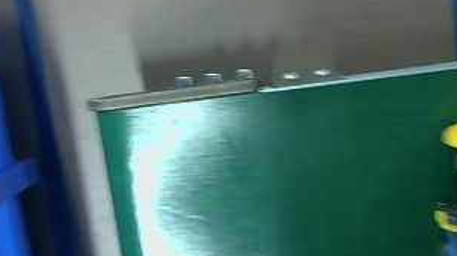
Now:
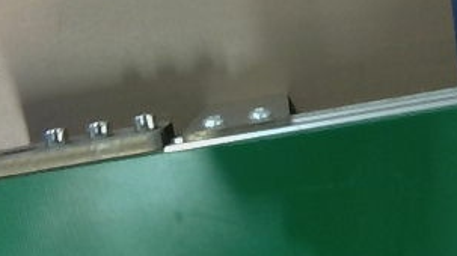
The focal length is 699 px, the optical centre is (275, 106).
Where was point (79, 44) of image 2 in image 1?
[184, 24]
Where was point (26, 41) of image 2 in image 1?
[146, 21]
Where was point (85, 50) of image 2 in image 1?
[188, 28]
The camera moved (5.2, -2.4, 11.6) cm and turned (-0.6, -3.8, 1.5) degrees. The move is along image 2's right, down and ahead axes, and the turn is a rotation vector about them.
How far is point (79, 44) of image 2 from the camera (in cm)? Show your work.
Same point in image 1: (184, 24)
Lens distortion: small
Corrected for the turn = (184, 24) rotated by (0.6, 3.8, -1.5) degrees = (229, 19)
Disparity in x = 229 − 79 = 150 px
Pixels from centre = 229 − 275 = -46 px
Depth = (focal length × move right − pixels from centre × move ahead) / disparity = (699 × 5.2 − (-46) × 11.6) / 150 = (3634.8 − (-533.6)) / 150 = 4168.4 / 150 = 27.8 cm
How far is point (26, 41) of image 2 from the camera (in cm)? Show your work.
Same point in image 1: (146, 21)
Lens distortion: small
Corrected for the turn = (146, 21) rotated by (0.6, 3.8, -1.5) degrees = (191, 17)
Disparity in x = 191 − 26 = 165 px
Pixels from centre = 191 − 275 = -84 px
Depth = (focal length × move right − pixels from centre × move ahead) / disparity = (699 × 5.2 − (-84) × 11.6) / 165 = (3634.8 − (-974.4)) / 165 = 4609.2 / 165 = 27.9 cm
